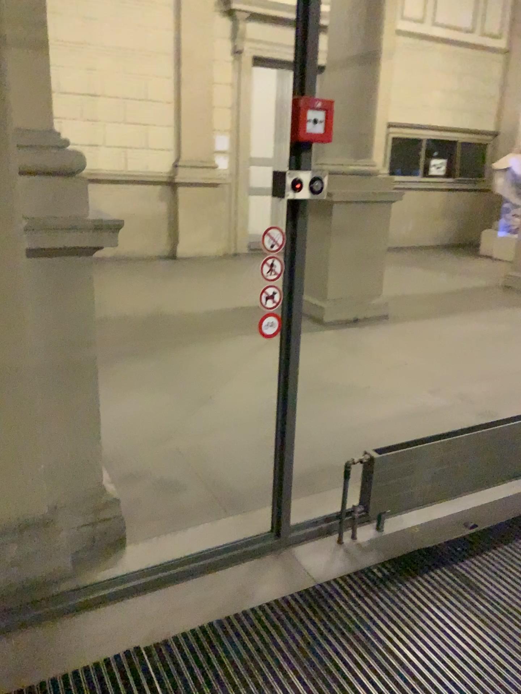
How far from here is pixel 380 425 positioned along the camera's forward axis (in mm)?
3543

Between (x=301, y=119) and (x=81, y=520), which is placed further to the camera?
(x=81, y=520)

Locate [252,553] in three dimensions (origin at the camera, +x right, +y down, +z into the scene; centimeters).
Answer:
(-3, 86, 232)

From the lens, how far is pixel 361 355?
491cm

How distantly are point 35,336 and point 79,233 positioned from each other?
39 centimetres

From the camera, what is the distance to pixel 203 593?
83.2 inches

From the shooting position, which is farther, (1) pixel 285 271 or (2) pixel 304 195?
(1) pixel 285 271

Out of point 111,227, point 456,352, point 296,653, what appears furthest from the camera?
point 456,352

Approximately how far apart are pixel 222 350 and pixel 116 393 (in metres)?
1.20

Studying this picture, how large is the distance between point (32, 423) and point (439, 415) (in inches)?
102

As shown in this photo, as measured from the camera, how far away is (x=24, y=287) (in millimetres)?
1929

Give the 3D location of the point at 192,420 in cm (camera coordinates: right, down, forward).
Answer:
(-41, 50, 356)

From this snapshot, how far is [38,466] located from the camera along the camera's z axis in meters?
2.12

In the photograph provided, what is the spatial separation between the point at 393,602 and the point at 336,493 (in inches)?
29.7

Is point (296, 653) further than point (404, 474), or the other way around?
point (404, 474)

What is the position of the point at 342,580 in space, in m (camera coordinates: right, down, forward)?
(0.32, 0.92, 2.20)

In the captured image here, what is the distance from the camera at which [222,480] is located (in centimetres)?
292

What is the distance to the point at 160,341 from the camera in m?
4.99

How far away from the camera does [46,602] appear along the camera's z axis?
2.01 m

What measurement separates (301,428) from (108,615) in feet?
5.57

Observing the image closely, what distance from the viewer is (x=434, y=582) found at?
2209mm

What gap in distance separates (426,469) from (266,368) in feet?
6.83

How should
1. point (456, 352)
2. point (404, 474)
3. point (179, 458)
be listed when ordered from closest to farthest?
1. point (404, 474)
2. point (179, 458)
3. point (456, 352)
